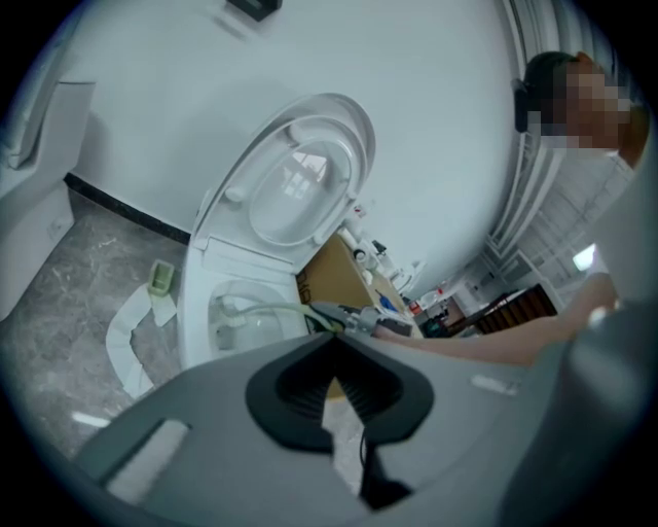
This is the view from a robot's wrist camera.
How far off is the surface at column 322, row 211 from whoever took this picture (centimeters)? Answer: 51.1 cm
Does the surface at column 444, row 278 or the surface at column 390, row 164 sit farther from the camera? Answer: the surface at column 444, row 278
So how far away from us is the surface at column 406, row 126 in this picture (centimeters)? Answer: 58.9 cm
